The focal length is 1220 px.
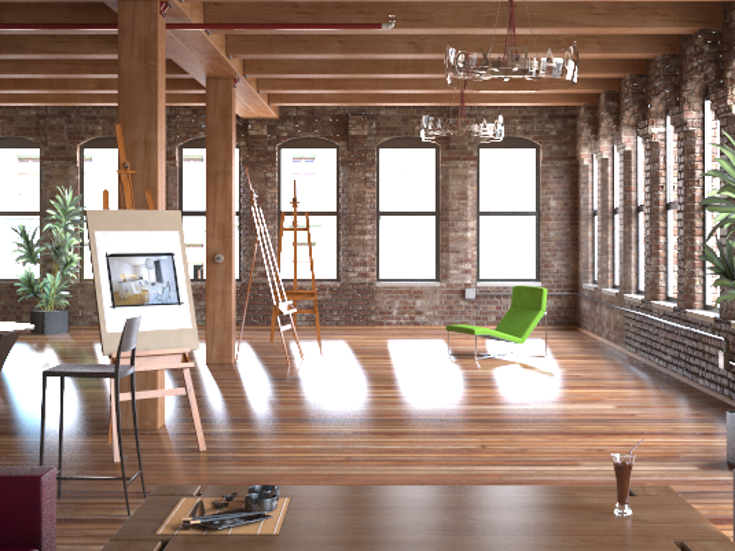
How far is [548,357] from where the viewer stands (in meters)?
13.8

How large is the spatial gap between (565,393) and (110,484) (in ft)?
16.4

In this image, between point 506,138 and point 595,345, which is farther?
point 506,138

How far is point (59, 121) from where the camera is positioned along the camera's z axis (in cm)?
1771

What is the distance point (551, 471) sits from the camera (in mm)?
7233

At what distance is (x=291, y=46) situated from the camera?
1158cm

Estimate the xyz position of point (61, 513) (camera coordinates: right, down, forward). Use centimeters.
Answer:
(-154, 120, 619)

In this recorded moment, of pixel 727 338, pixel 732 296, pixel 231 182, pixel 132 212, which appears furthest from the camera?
pixel 231 182

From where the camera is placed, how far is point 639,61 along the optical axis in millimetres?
13007

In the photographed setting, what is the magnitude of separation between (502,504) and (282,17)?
696 centimetres

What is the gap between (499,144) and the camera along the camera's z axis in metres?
18.0

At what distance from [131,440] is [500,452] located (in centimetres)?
251

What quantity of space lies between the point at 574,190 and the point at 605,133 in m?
2.13

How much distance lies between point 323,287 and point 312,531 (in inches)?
569

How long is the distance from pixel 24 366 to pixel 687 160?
281 inches

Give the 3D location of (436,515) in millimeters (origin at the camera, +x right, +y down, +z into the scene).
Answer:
(209, 730, 3731)

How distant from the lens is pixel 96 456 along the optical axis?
25.4 ft

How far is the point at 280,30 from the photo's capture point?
403 inches

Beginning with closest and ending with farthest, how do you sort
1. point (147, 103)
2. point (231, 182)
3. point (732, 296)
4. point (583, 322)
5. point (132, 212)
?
point (732, 296), point (132, 212), point (147, 103), point (231, 182), point (583, 322)

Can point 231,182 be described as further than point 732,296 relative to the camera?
Yes

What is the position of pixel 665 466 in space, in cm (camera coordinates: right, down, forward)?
(180, 115, 740)

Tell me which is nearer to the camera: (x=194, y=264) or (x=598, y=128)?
(x=598, y=128)

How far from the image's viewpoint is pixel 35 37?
11.6 metres
